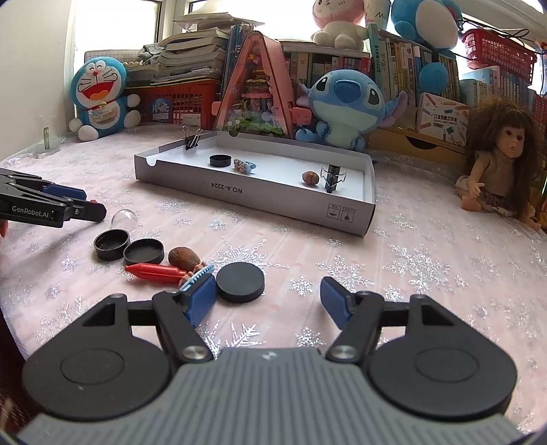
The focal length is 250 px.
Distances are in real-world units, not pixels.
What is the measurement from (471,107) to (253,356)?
62.6 centimetres

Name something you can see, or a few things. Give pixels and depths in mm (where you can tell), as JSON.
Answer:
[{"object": "blue hair clip", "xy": [197, 276]}, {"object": "doll", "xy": [495, 164]}, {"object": "nut", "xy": [182, 256], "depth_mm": 173}, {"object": "black disc", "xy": [241, 282], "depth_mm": 166}]

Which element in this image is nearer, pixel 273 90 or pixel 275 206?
pixel 275 206

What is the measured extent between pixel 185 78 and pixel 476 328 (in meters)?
0.71

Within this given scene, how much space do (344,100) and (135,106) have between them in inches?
23.39

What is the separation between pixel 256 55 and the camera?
1.400ft

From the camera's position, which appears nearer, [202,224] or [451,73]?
[202,224]

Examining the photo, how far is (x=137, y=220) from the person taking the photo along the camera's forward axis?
0.23 m

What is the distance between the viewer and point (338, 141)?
434 millimetres

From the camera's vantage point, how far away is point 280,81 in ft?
1.48

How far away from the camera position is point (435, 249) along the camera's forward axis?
230 mm

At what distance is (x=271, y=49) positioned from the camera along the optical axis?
421mm

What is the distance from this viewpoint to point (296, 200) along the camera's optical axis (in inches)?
9.72

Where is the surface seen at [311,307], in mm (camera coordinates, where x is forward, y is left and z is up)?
(162, -28, -60)

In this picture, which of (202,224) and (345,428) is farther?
(202,224)

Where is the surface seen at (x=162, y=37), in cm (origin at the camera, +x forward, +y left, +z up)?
(73.7, 41.5, 69.1)

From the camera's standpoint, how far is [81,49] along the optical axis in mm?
485

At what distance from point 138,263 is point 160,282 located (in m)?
0.02
